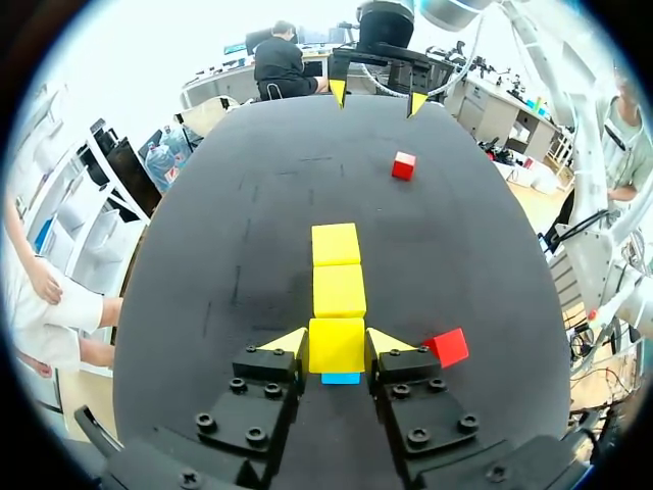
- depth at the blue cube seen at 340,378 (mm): 147
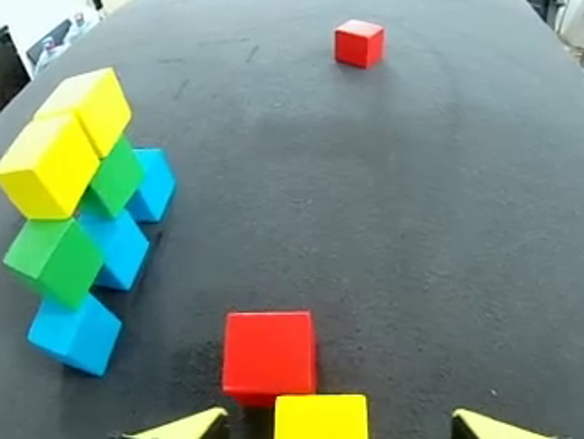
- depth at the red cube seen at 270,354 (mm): 121
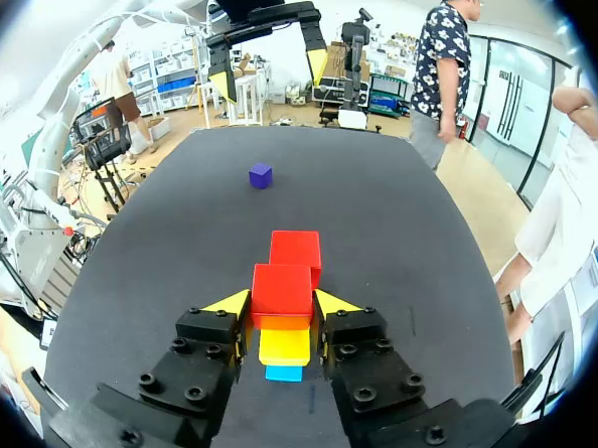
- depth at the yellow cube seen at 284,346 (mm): 113
